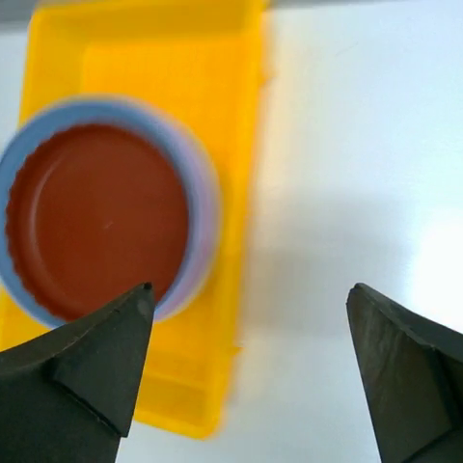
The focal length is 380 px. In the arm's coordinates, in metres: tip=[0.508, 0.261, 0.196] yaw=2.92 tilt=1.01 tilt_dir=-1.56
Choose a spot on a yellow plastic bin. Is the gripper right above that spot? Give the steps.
Yellow plastic bin: at (185, 57)
Spot straight below the gripper: (327, 284)
Offset right in the image: about -0.137 m
Offset up in the image: about 0.231 m
Image right, in the arm's axes = (cos(yaw), sin(yaw)) = (cos(2.92), sin(2.92)) = (-0.976, 0.220)
Image up, in the arm's axes = (-sin(yaw), cos(yaw)) = (-0.220, -0.976)
Move = offset right * image right + offset up * image up = -0.137 * (-0.976, 0.220) + 0.231 * (-0.220, -0.976) = (0.083, -0.256) m
New position = tip + move = (0.508, 0.261) + (0.083, -0.256) = (0.591, 0.005) m
Length of the move = sqrt(0.083^2 + (-0.256)^2) = 0.269 m
Lined up (within 0.02 m)? 0.269 >= 0.02, so no
